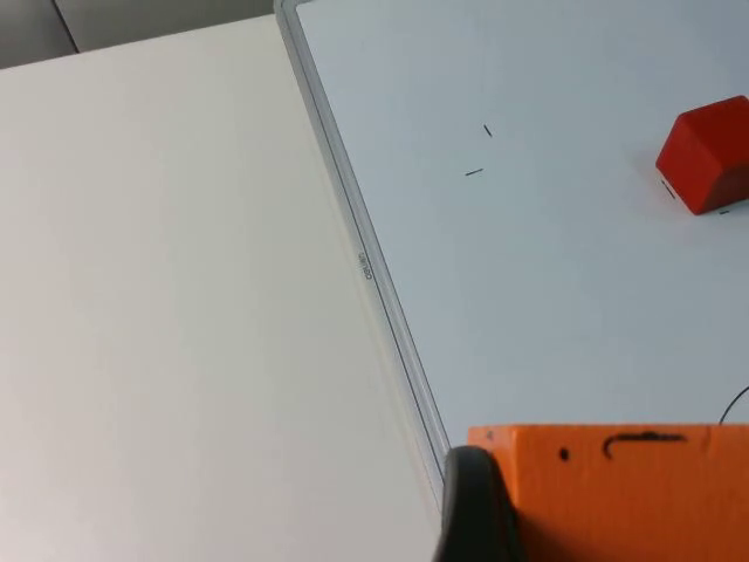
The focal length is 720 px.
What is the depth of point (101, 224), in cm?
51.9
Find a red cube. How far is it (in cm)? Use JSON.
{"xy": [708, 153], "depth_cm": 45.8}
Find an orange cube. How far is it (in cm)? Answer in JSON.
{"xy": [620, 480], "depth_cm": 10.3}
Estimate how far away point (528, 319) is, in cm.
45.8
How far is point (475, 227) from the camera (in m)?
0.50
